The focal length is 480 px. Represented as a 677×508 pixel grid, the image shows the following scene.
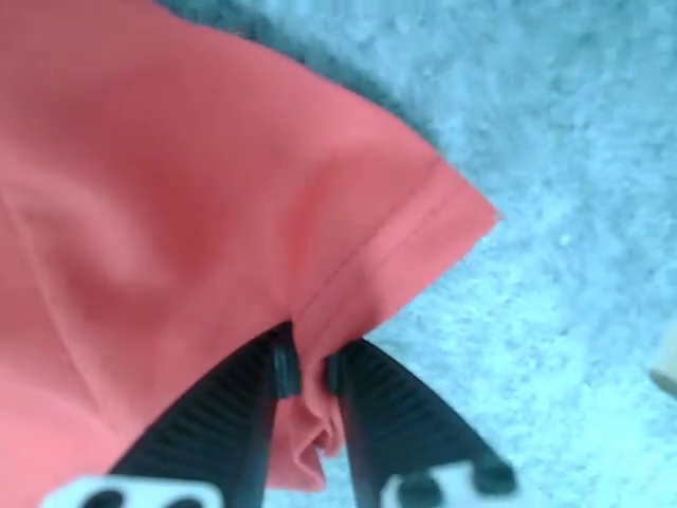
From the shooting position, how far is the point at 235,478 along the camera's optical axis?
3.24 inches

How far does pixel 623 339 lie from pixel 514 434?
0.053 meters

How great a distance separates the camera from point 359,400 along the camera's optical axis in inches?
4.01

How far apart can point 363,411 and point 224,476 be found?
30mm

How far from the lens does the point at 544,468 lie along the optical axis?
0.194 metres

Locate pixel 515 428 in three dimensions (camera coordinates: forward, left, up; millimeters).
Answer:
(174, -67, -64)

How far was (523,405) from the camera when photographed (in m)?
0.167

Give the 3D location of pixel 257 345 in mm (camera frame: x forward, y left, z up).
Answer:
(119, 18, -23)

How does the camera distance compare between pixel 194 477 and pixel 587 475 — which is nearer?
pixel 194 477

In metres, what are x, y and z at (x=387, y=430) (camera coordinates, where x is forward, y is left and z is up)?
(0.093, -0.011, -0.034)

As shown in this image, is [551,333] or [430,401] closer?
[430,401]

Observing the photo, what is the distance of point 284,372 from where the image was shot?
11.5 cm

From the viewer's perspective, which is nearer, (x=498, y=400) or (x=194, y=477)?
(x=194, y=477)

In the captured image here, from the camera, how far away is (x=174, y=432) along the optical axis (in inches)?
3.59

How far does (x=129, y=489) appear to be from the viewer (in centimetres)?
7.3

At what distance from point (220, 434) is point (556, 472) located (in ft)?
0.537

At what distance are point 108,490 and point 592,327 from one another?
137mm

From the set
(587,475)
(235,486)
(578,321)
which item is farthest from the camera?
(587,475)

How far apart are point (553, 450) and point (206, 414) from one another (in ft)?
0.493

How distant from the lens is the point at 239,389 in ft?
0.341

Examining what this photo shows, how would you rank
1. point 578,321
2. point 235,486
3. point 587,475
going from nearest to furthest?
1. point 235,486
2. point 578,321
3. point 587,475

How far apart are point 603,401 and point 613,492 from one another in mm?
69

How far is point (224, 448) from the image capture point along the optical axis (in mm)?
89
